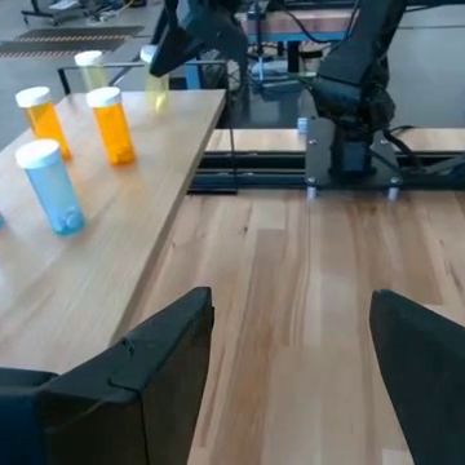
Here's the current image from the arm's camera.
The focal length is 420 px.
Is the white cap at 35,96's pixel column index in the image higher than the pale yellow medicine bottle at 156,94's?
No
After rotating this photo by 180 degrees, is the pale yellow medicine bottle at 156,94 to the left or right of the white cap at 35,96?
Left
